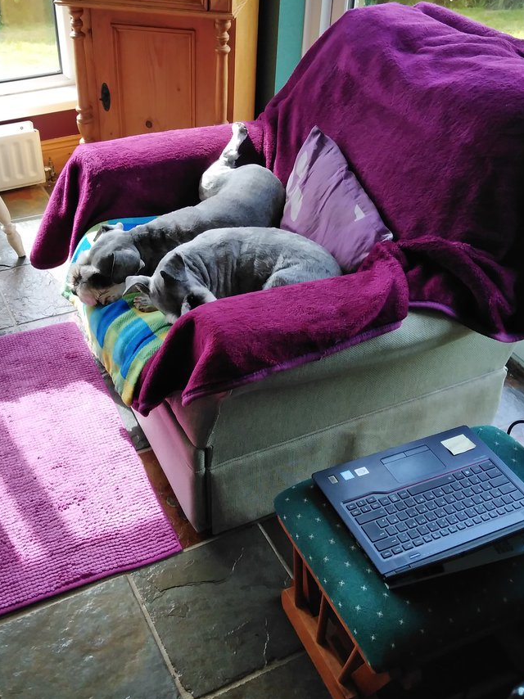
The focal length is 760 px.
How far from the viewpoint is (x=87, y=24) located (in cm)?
241

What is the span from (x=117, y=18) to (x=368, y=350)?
5.17 feet

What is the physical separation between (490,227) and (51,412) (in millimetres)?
1175

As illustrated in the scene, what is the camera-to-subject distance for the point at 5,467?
71.4 inches

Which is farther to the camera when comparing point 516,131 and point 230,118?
point 230,118

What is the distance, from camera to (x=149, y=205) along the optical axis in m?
2.03

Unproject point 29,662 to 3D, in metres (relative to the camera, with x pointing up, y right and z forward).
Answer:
(-0.60, -0.44, 1.44)

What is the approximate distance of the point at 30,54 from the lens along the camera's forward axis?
302 centimetres

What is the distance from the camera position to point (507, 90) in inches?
58.3

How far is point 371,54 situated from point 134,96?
1006 mm

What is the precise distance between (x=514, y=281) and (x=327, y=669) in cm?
81

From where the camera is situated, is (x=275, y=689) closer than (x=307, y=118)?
Yes

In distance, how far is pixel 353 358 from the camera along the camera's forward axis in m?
1.45

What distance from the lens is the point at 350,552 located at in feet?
4.12

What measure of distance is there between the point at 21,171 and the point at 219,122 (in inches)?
36.1

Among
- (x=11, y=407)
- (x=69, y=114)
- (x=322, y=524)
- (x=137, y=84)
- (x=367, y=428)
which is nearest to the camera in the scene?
(x=322, y=524)

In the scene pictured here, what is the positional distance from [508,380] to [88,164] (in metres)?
1.28

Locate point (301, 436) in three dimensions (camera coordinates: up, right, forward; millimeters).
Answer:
(-182, 82, 1603)

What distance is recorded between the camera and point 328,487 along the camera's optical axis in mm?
1308

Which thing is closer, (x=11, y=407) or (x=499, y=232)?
(x=499, y=232)

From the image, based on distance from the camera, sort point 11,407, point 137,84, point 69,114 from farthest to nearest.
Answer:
1. point 69,114
2. point 137,84
3. point 11,407

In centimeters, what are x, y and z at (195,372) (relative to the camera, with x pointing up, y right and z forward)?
(-4, -12, 134)

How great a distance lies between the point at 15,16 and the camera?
9.56ft
